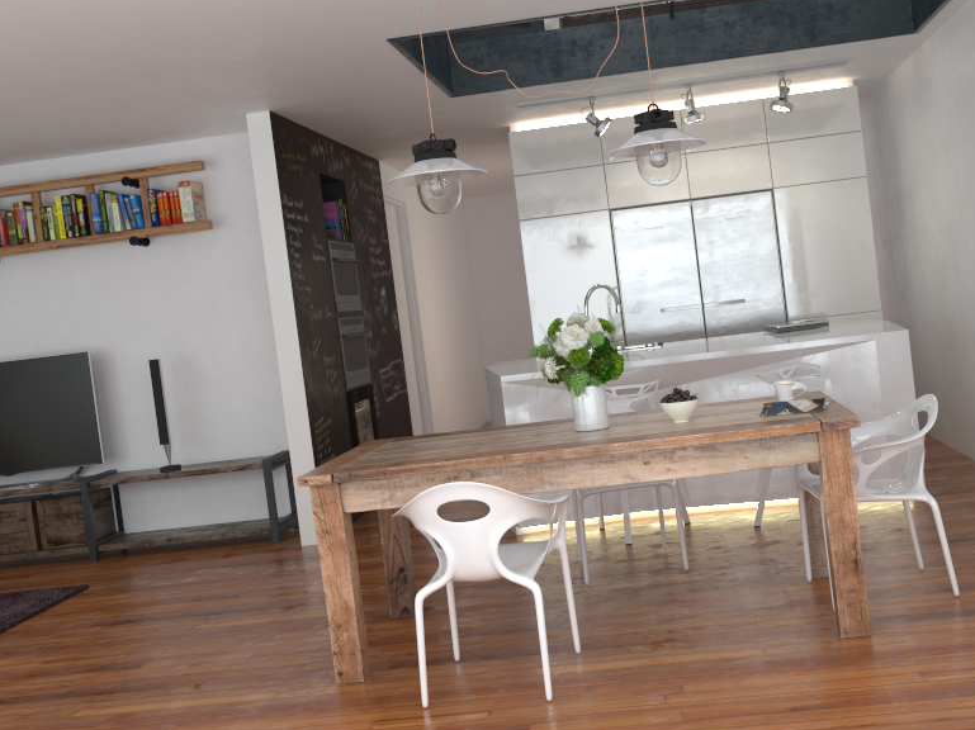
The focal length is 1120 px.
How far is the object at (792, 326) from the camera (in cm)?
649.3
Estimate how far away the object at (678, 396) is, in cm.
411.5
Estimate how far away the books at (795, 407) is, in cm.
407.4
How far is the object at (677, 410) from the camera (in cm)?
411.6
